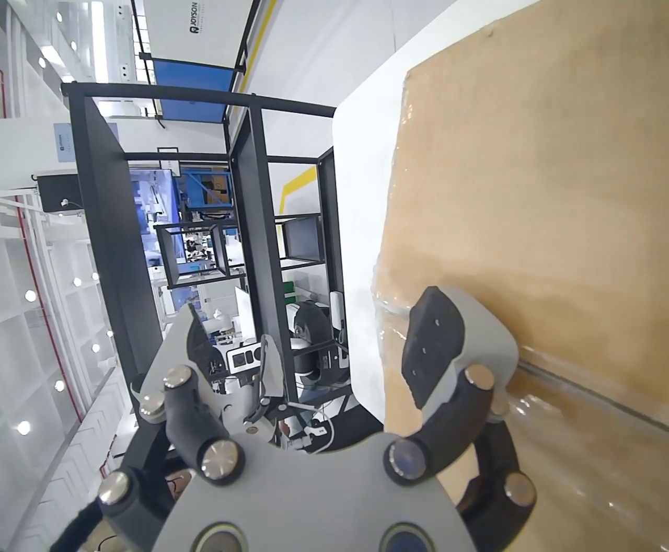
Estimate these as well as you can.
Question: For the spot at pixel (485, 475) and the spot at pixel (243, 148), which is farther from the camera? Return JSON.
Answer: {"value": "spot at pixel (243, 148)"}

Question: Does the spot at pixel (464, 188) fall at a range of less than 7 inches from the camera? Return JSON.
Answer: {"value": true}

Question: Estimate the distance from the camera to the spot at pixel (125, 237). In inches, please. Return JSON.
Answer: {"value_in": 22.8}

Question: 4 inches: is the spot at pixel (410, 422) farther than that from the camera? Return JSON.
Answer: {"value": true}

